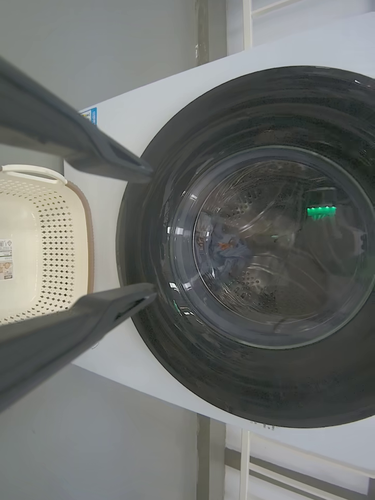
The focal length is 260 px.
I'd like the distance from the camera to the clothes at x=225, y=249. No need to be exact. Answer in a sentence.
I'd estimate 17 inches.
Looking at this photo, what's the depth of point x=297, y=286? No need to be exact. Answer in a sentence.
It's about 14 inches away.
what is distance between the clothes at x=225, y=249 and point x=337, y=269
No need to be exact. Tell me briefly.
7 inches
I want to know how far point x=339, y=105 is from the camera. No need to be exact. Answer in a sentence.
Its depth is about 11 inches.
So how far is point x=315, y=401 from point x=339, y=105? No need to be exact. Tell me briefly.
Straight line: 14 inches.
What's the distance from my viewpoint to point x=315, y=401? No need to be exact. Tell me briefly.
About 12 inches.
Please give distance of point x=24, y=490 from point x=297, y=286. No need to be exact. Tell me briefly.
About 27 inches, straight-line.
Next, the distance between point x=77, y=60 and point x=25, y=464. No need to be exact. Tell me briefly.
Somewhere around 36 inches.
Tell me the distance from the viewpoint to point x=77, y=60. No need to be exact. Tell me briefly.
Around 24 inches.
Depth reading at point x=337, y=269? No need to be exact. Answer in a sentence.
It's about 13 inches away.
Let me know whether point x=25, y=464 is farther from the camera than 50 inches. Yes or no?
no
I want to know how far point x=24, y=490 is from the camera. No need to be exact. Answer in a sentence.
The camera is 20 inches from point x=24, y=490.
